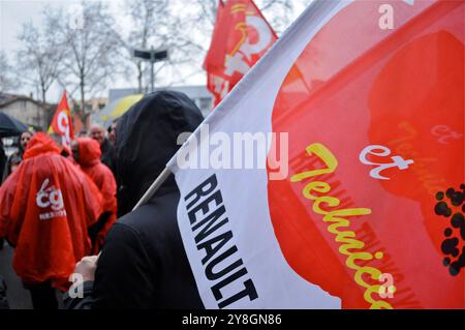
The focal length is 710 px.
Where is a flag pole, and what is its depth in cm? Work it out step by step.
Location: (153, 187)
Endpoints: (133, 210), (168, 170)
Size in the image = sqrt((168 - 133)**2 + (210 - 170)**2) = 53 px
Real size ~ 19.3 cm
Depth = focal length * real size / size in the image = 710 * 19.3 / 53 = 258.5 cm
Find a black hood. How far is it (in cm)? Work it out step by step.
Location: (150, 142)
Endpoints: (118, 213), (177, 92)
Size in the image = sqrt((177 - 118)**2 + (213 - 92)**2) = 135 px
Real size ~ 52.3 cm
Depth = focal length * real size / size in the image = 710 * 52.3 / 135 = 275.1 cm
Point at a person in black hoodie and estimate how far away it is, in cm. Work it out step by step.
Location: (153, 223)
Endpoints: (132, 306), (163, 91)
Size in the image = sqrt((163 - 132)**2 + (306 - 91)**2) = 217 px
Real size ~ 79.0 cm
Depth = focal length * real size / size in the image = 710 * 79.0 / 217 = 258.5 cm
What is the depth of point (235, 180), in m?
2.466
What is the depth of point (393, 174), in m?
2.336
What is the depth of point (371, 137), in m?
2.345
